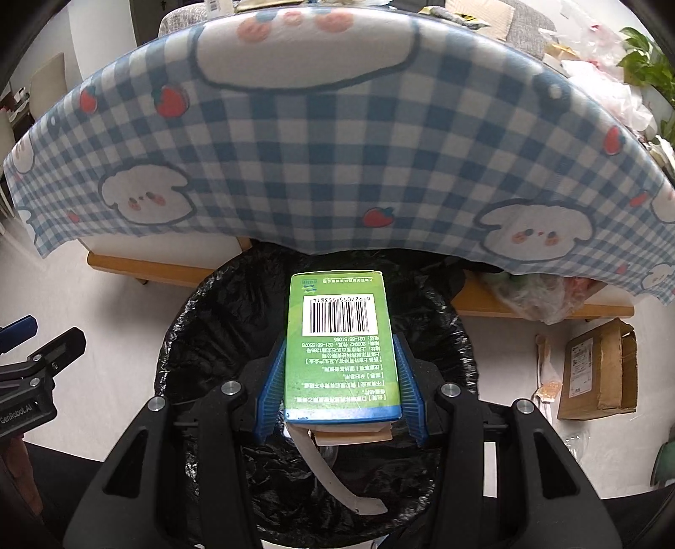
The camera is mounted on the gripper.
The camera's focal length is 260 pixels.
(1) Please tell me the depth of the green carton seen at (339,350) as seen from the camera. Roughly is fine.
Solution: Close to 10 cm.
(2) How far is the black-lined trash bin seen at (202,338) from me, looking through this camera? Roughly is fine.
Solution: I'd estimate 23 cm.
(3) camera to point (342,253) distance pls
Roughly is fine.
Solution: About 25 cm from the camera.
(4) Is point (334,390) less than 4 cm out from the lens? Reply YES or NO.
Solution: NO
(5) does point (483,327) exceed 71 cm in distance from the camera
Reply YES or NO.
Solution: NO
